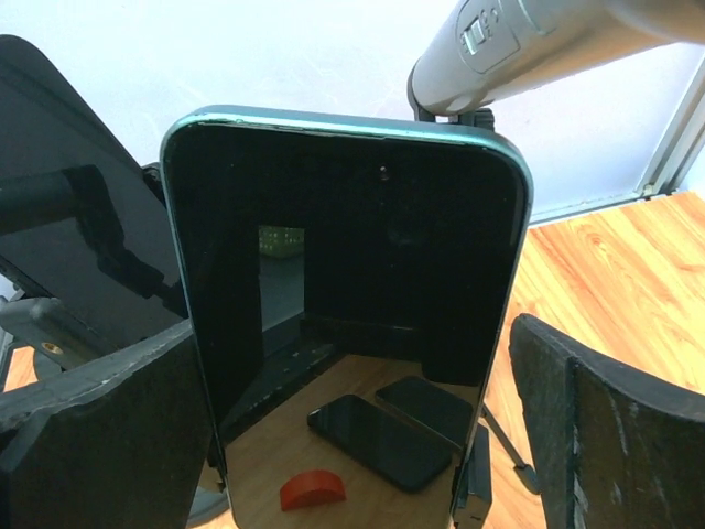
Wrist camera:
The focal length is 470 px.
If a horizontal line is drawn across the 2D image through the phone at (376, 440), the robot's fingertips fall above it.
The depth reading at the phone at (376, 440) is 12 centimetres.
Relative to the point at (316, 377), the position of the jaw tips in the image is higher.
